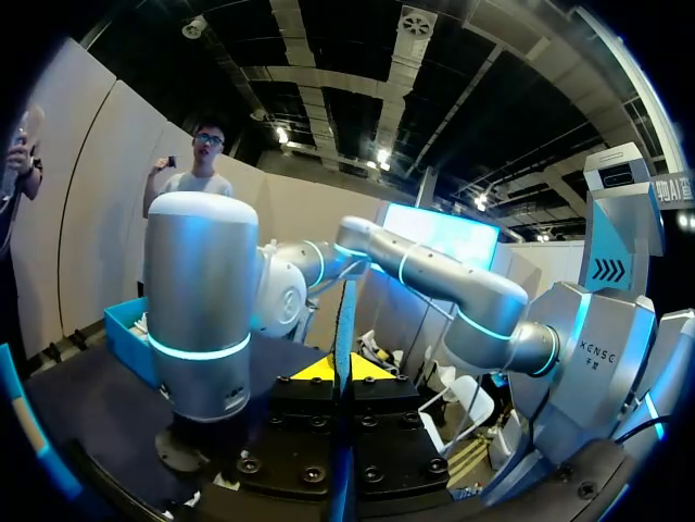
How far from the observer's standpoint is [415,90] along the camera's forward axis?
3.325m

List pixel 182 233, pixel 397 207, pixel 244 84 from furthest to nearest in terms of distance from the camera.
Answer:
pixel 244 84 > pixel 397 207 > pixel 182 233

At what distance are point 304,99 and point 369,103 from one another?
1534 mm

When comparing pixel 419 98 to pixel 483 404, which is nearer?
pixel 483 404

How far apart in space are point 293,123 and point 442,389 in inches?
264.83

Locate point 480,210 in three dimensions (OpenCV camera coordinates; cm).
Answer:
(417.3, -172.7, 604.7)

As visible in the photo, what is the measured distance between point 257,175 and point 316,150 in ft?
15.805

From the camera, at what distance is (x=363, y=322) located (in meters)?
2.351

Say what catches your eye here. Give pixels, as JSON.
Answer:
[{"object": "insole", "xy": [344, 310]}]

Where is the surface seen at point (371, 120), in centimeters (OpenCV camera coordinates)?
(64.2, -349.8, 467.1)

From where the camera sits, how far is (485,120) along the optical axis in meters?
3.202

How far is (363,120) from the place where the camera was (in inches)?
187.26

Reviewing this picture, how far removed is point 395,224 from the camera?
203.8 cm

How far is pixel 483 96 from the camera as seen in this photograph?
8.762 ft

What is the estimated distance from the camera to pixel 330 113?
15.627 ft

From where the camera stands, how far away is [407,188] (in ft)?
22.259

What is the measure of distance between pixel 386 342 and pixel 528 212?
20.093 feet

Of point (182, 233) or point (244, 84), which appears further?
point (244, 84)
